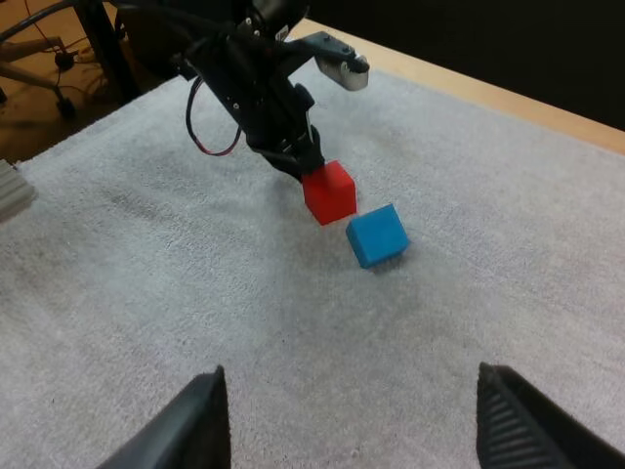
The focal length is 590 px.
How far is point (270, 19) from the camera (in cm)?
42.8
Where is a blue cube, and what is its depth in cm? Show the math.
Location: (376, 234)
Endpoints: (352, 247), (402, 225)
Span in pixels = √((402 − 352)² + (247 − 225)²) = 55 px
Real span ≈ 4.7 cm
Depth = focal length × real span ÷ span in pixels = 590 × 4.7 ÷ 55 = 50.4 cm
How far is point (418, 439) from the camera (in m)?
0.42
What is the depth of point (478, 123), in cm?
65.2
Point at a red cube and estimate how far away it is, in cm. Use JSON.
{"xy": [328, 186], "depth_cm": 52.2}
